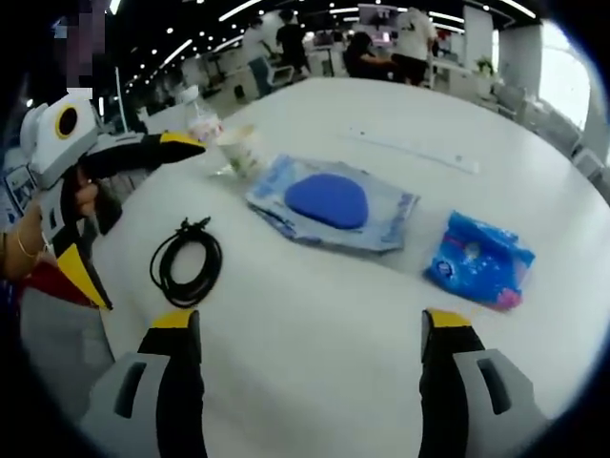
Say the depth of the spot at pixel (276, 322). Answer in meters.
0.172
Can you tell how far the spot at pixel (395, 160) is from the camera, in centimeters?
29.6
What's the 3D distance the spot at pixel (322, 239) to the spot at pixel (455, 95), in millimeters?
2920
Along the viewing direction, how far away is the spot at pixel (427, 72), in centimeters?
158.1
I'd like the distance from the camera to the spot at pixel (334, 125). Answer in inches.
16.0
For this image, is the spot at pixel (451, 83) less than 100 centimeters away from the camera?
No
